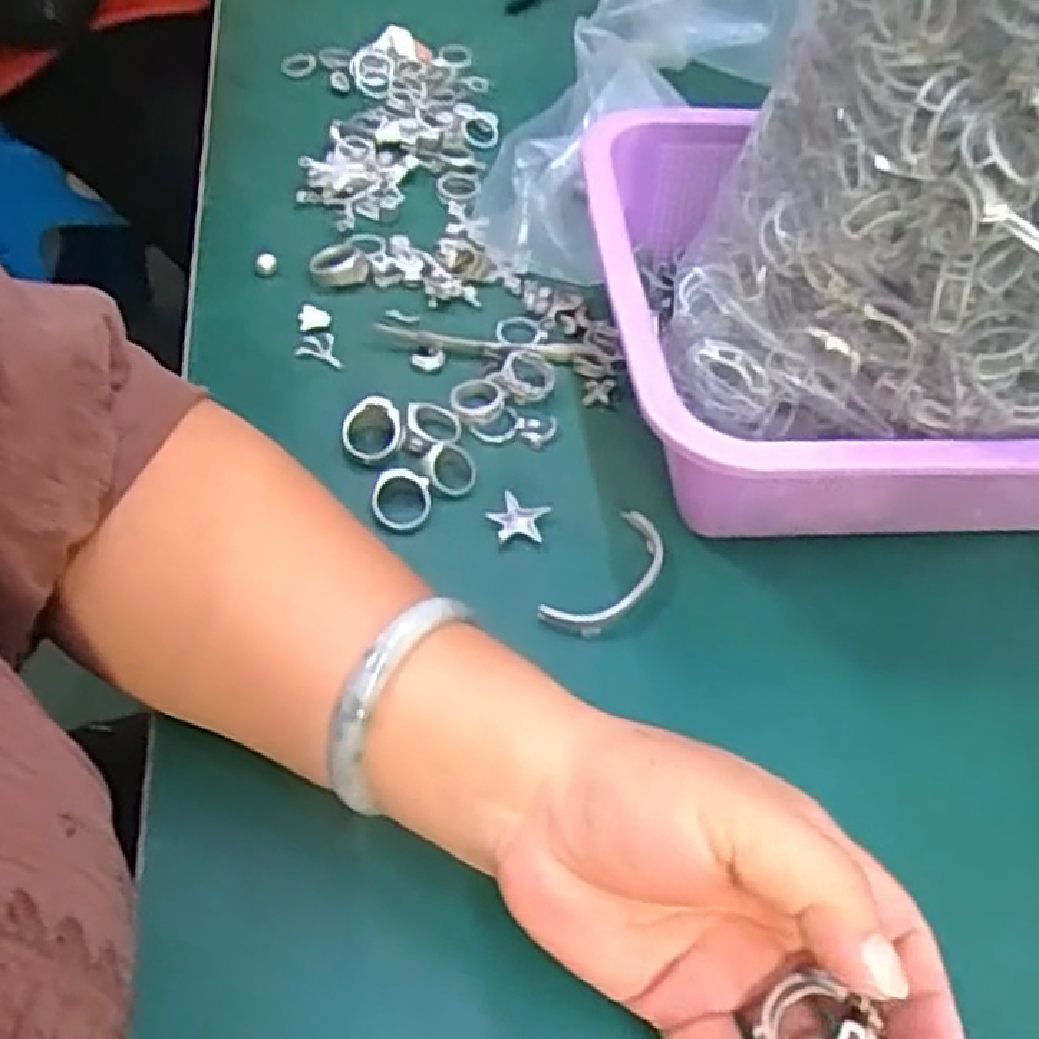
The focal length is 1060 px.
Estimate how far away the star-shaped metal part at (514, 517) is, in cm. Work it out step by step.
Edge pixels: (485, 513), (550, 513)
True size ≈ 2.6 cm
Size in the image = 550 − 485 = 65 px
Distance = focal length × true size ÷ size in the image = 1060 × 2.6 ÷ 65 = 42.4 cm
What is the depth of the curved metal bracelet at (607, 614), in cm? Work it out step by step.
Edge pixels: (653, 523), (561, 629)
True size ≈ 5.4 cm
Size in the image = √((653 − 561)² + (629 − 523)²) = 140 px
Distance = focal length × true size ÷ size in the image = 1060 × 5.4 ÷ 140 = 40.9 cm
